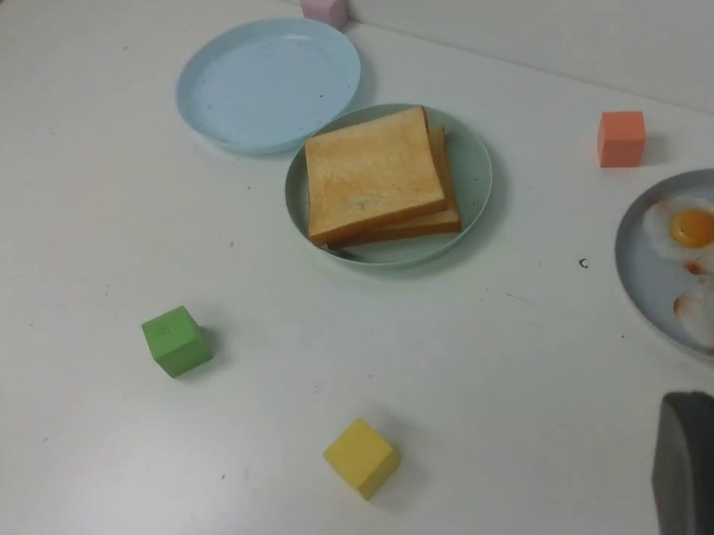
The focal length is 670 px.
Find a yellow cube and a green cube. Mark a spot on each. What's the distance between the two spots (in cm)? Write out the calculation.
Yellow cube: pixel (362, 458), depth ≈ 45.5 cm
Green cube: pixel (181, 351), depth ≈ 51.3 cm
Gap across the image ≈ 15.9 cm
Depth gap = 51.3 − 45.5 = 5.8 cm
Distance = √(gap across the image² + depth gap²) = √(15.9² + 5.8²) = 16.9 cm
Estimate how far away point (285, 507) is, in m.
0.475
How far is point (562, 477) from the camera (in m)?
0.473
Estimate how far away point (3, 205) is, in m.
0.643
